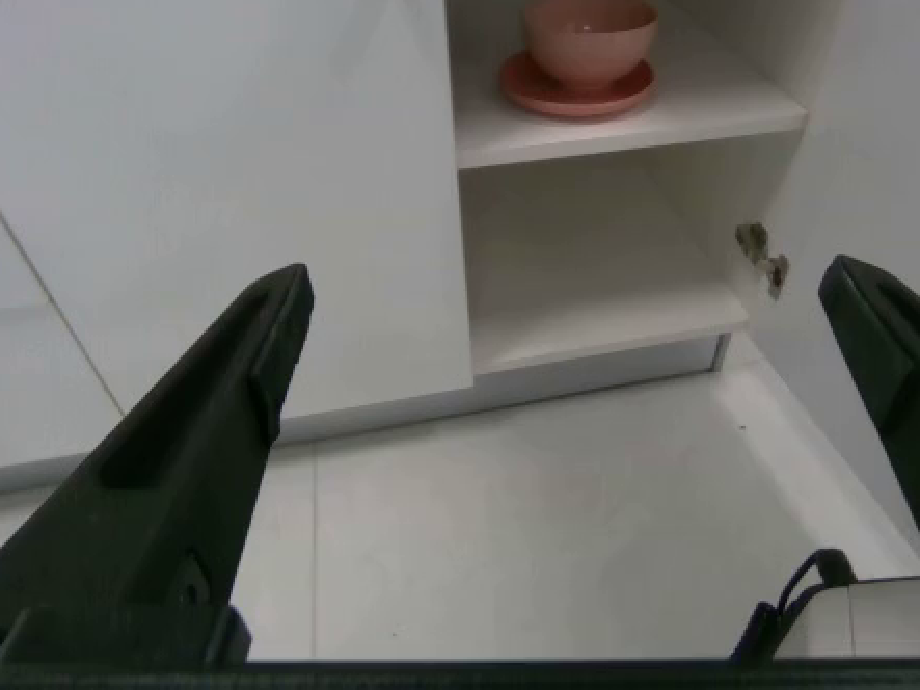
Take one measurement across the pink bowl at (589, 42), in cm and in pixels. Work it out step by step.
Actual span ≈ 12.3 cm
Edge pixels: (528, 42), (651, 42)
Span in the image = 651 − 528 = 123 px
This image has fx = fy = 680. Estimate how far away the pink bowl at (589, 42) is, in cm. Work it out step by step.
Depth = focal length × actual span ÷ span in the image = 680 × 12.3 ÷ 123 = 68.0 cm
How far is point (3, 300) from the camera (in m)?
0.602
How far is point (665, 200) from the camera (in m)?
1.016
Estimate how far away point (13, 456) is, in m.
0.722
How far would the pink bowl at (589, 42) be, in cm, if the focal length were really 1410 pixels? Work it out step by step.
Depth = focal length × actual span ÷ span in the image = 1410 × 12.3 ÷ 123 = 141.0 cm
